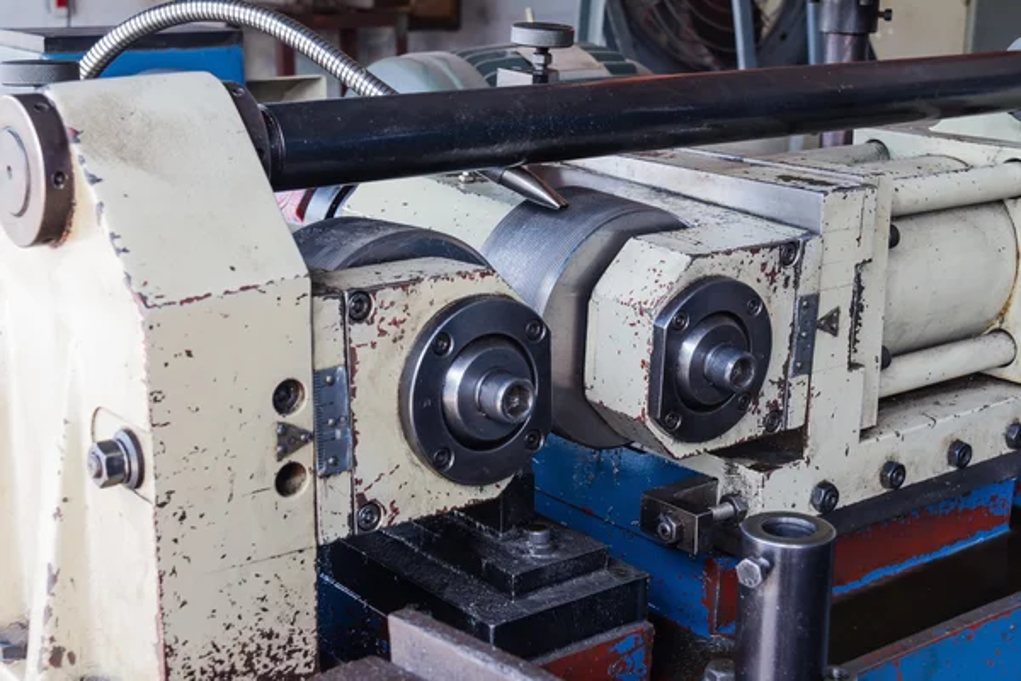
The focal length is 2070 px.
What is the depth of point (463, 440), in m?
1.299
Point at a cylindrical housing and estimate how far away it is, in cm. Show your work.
Location: (948, 276)
Edges: (890, 351), (1003, 205)
Apparent size = √((1003 − 890)² + (351 − 205)²) = 185 px
Physical size ≈ 15.1 cm
Distance from the camera = focal length × physical size ÷ apparent size = 2070 × 15.1 ÷ 185 = 169.0 cm
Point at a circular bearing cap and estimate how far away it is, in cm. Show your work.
Location: (479, 390)
Edges: (462, 484), (496, 297)
Apparent size = √((496 − 462)² + (484 − 297)²) = 190 px
Physical size ≈ 11.8 cm
Distance from the camera = focal length × physical size ÷ apparent size = 2070 × 11.8 ÷ 190 = 128.6 cm
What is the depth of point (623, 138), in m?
1.406
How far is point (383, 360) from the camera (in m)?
1.254
